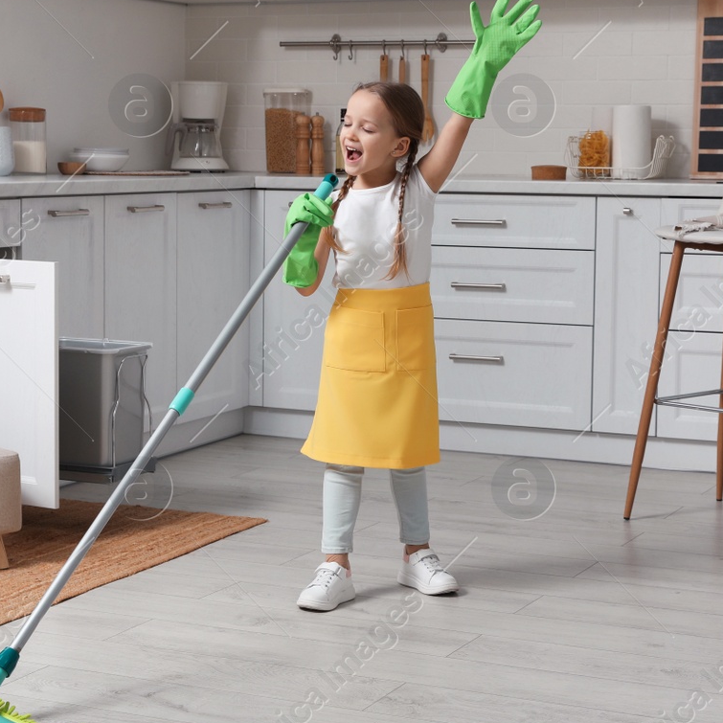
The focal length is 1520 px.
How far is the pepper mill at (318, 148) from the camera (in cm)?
523.0
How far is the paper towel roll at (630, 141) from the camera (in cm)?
471.5
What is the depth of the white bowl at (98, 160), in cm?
455.1
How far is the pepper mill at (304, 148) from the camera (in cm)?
522.7
